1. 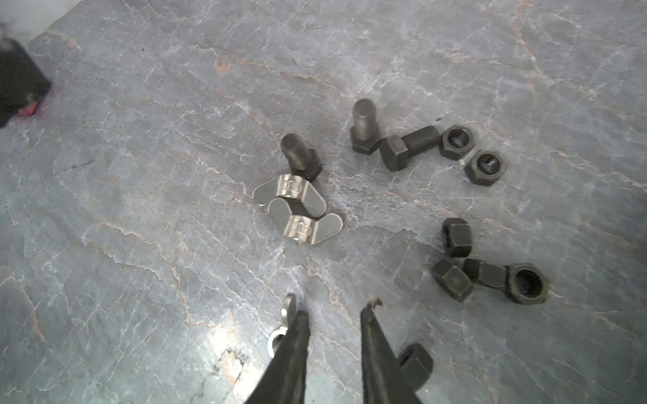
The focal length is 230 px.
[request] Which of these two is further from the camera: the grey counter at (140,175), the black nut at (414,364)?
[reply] The grey counter
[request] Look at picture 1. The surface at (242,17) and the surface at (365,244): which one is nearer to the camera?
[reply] The surface at (365,244)
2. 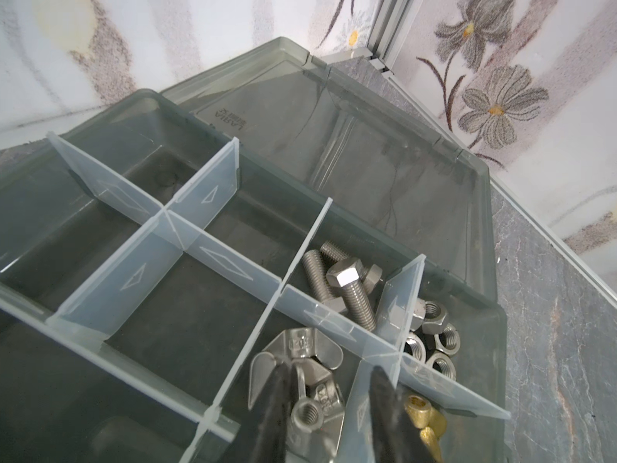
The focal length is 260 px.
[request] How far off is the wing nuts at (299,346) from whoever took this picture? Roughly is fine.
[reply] 6 inches
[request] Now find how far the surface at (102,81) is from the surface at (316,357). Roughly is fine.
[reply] 11 inches
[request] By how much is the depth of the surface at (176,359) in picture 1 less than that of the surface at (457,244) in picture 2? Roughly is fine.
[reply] 4 inches
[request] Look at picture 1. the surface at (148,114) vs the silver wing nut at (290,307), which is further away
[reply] The surface at (148,114)
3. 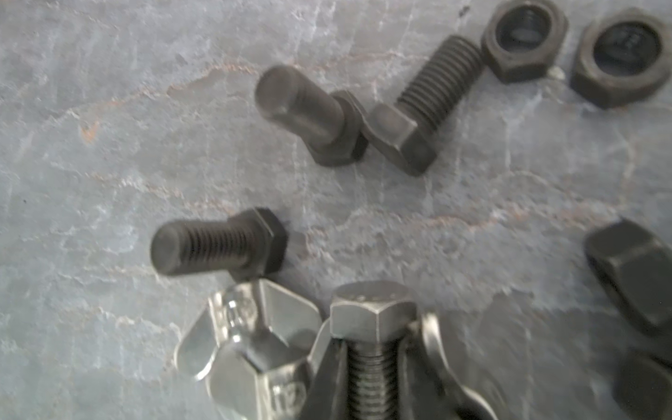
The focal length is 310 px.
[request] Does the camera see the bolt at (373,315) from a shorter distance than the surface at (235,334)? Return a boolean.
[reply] True
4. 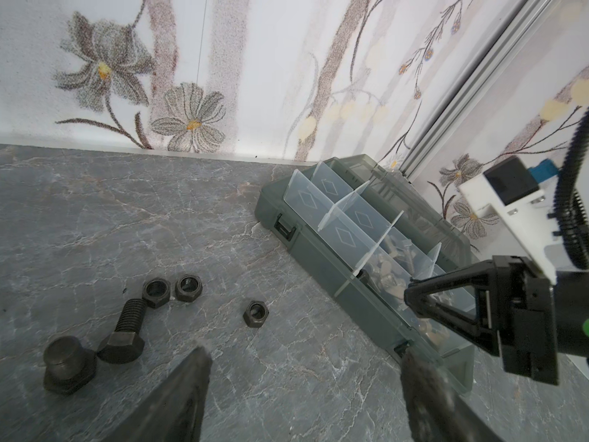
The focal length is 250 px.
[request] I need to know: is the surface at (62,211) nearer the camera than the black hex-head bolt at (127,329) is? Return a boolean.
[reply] False
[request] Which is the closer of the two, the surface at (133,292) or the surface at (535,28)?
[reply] The surface at (133,292)
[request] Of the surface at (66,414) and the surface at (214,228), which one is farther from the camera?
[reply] The surface at (214,228)
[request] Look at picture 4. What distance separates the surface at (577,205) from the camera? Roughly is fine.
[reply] 7 inches
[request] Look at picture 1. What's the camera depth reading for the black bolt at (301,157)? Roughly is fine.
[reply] 6 inches
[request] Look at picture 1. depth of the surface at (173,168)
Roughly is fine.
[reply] 8 inches
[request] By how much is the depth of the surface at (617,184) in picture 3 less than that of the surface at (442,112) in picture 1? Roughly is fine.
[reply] 4 inches
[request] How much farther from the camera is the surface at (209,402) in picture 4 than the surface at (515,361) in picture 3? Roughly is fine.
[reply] 4 inches
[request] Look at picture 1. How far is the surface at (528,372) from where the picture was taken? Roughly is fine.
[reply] 5 inches
